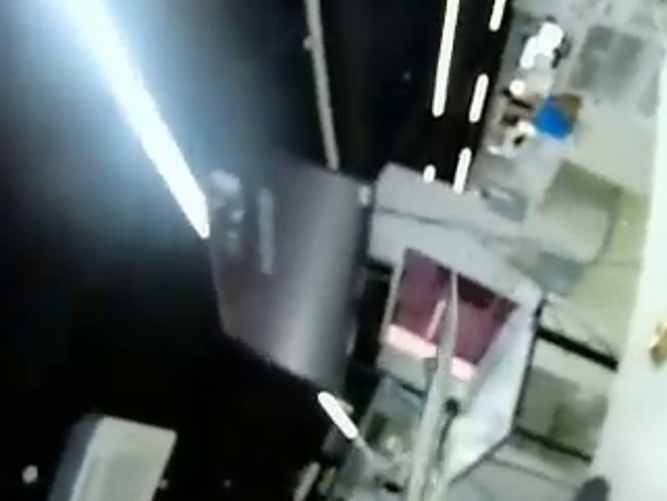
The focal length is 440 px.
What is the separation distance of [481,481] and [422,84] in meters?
4.55

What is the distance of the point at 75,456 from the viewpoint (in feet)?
6.46

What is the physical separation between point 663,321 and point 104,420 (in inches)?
97.65

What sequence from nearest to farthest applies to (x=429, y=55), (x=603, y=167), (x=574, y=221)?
(x=603, y=167) → (x=574, y=221) → (x=429, y=55)

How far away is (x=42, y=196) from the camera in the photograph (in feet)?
5.72

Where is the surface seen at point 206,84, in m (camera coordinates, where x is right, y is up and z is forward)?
(-0.748, 0.990, 2.380)

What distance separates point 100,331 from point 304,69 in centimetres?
223.9

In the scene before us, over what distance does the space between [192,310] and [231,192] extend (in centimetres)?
235.4

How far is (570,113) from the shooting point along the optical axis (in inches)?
97.12

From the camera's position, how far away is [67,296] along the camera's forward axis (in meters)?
2.03

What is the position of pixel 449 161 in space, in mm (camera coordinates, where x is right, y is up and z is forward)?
(1493, 1224, 5646)

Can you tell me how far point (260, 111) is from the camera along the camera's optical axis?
2.89m

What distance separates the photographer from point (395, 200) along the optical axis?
4.83 meters

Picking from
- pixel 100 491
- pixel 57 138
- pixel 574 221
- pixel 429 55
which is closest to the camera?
pixel 57 138

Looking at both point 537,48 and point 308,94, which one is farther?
point 537,48

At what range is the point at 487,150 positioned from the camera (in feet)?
17.71

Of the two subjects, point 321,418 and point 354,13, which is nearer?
point 354,13

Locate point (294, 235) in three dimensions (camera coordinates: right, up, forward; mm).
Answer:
(-69, 27, 776)

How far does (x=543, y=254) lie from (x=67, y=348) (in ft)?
12.26

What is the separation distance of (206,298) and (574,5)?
515.8cm

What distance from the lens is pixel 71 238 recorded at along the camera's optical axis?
6.474ft

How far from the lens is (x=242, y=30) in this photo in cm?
242.9

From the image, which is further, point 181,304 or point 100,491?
point 181,304
